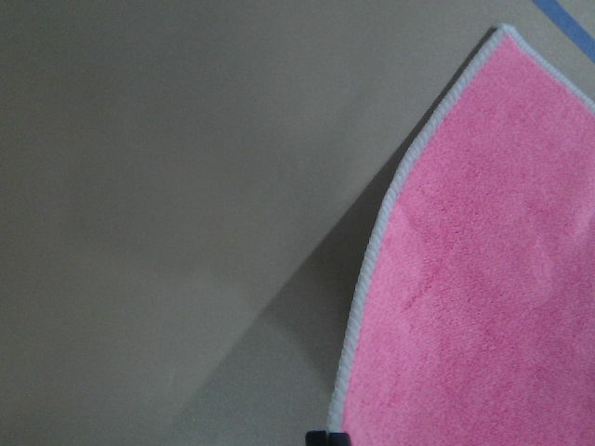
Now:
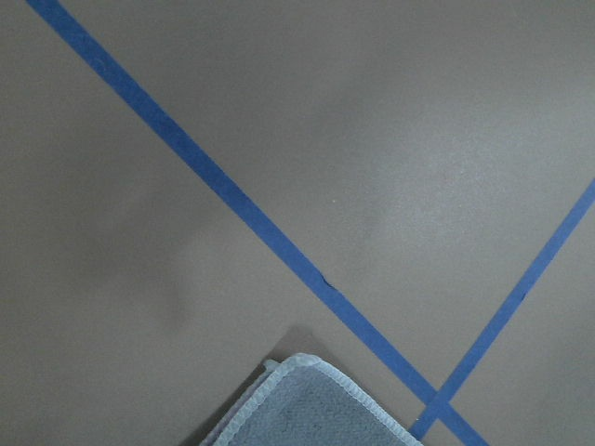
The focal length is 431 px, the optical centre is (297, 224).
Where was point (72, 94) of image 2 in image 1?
out of view
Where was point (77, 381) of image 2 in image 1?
[330, 62]
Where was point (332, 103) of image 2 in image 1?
out of view
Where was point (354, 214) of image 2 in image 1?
out of view
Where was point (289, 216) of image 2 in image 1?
out of view
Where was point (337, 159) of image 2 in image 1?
out of view
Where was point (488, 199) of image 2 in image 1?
out of view
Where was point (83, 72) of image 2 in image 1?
out of view
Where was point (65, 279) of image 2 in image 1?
out of view
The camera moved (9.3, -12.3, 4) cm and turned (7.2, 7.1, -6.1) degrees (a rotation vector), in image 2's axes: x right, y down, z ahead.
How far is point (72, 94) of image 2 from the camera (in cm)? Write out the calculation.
In image 1: out of view, so can't triangulate
Depth by eye: about 19.1 cm
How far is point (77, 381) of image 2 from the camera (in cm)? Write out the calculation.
In image 1: (330, 62)
Lens distortion: small
Without the rotation = (330, 62) rotated by (-7.2, -7.1, 6.1) degrees = (290, 123)
Parallax in y = 123 - 381 = -258 px
Pixels from centre = 123 - 224 = -101 px
Depth = (focal length * move down - pixels from centre * move ahead) / parallax = (431 * (-12.3) - (-101) * 4) / (-258) = (-5301.3 - (-404)) / (-258) = -4897.3 / (-258) = 19.0 cm
